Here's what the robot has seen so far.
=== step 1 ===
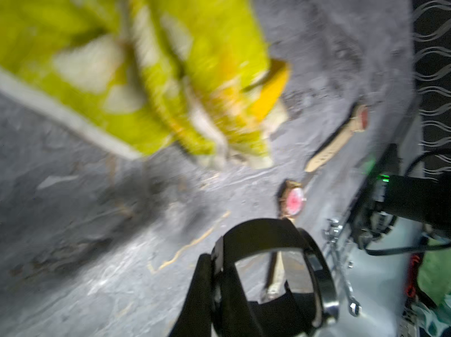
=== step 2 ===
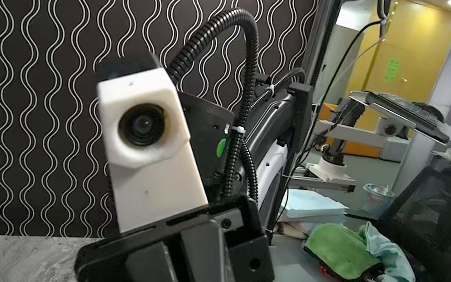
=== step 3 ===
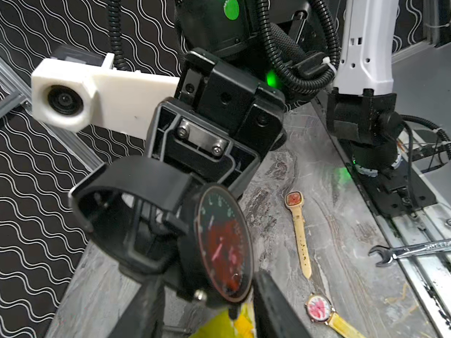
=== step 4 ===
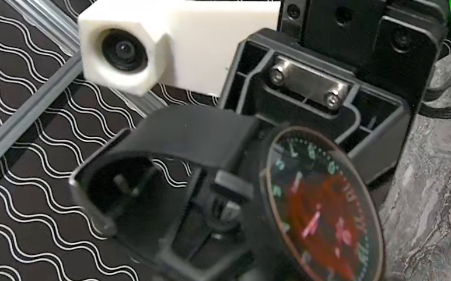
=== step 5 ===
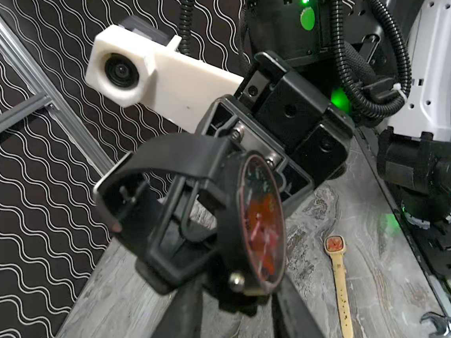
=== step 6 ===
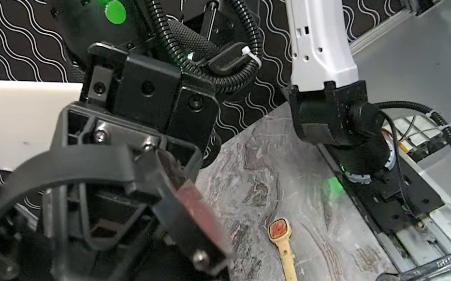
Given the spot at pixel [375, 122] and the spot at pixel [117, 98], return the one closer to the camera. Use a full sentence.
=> Between the spot at pixel [375, 122] and the spot at pixel [117, 98], the one closer to the camera is the spot at pixel [117, 98].
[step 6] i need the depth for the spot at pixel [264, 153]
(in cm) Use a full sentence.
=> From the lens, the spot at pixel [264, 153] is about 65 cm away.
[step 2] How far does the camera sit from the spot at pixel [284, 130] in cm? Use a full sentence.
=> The camera depth at the spot at pixel [284, 130] is 44 cm.
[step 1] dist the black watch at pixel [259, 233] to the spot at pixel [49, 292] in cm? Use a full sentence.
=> In the real scene, the black watch at pixel [259, 233] and the spot at pixel [49, 292] are separated by 11 cm, point to point.
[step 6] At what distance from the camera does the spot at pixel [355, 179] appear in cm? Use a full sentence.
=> The distance between the lens and the spot at pixel [355, 179] is 47 cm.
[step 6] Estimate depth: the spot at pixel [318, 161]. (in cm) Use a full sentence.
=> The estimated depth of the spot at pixel [318, 161] from the camera is 55 cm.
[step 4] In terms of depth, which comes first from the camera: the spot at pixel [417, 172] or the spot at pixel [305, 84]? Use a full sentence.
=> Of the spot at pixel [305, 84] and the spot at pixel [417, 172], the one nearer the lens is the spot at pixel [305, 84].
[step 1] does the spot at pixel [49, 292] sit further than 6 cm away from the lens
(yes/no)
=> Yes.
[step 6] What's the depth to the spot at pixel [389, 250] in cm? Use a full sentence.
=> The spot at pixel [389, 250] lies at roughly 40 cm from the camera.
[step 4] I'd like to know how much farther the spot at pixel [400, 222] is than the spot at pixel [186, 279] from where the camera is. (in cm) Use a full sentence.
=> The difference in camera distance, the spot at pixel [400, 222] minus the spot at pixel [186, 279], is 39 cm.
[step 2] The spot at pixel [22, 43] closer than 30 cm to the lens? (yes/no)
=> No.
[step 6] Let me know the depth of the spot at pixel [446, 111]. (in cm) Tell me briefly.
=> The spot at pixel [446, 111] sits 48 cm from the camera.
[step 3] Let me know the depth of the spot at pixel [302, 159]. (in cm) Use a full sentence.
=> Relative to the camera, the spot at pixel [302, 159] sits at a depth of 54 cm.
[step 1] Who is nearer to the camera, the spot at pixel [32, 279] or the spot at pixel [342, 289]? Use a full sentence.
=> Of the spot at pixel [32, 279] and the spot at pixel [342, 289], the one in front from the camera's view is the spot at pixel [32, 279].
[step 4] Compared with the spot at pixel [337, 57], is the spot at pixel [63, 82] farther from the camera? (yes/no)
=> Yes.
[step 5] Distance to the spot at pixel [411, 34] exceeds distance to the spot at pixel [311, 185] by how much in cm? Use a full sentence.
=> Along the optical axis, the spot at pixel [411, 34] lies beyond the spot at pixel [311, 185] by 18 cm.
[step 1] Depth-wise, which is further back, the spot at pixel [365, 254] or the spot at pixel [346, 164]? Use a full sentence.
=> Of the spot at pixel [365, 254] and the spot at pixel [346, 164], the one with the larger depth is the spot at pixel [365, 254].
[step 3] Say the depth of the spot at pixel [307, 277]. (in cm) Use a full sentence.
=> The estimated depth of the spot at pixel [307, 277] from the camera is 38 cm.
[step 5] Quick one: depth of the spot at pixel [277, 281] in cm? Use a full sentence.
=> The range from the camera to the spot at pixel [277, 281] is 8 cm.
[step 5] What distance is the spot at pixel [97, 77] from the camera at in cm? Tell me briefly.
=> The spot at pixel [97, 77] sits 15 cm from the camera.
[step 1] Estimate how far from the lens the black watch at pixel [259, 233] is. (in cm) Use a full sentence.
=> The camera sees the black watch at pixel [259, 233] at a depth of 9 cm.
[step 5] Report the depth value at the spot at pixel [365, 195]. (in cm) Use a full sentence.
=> From the lens, the spot at pixel [365, 195] is about 50 cm away.
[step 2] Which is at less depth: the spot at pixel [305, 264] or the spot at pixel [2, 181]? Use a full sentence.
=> Between the spot at pixel [2, 181] and the spot at pixel [305, 264], the nearer to the camera turns out to be the spot at pixel [2, 181].
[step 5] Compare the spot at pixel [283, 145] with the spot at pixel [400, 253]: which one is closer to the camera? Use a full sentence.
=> Depth-wise, of the spot at pixel [283, 145] and the spot at pixel [400, 253], the nearer is the spot at pixel [283, 145].
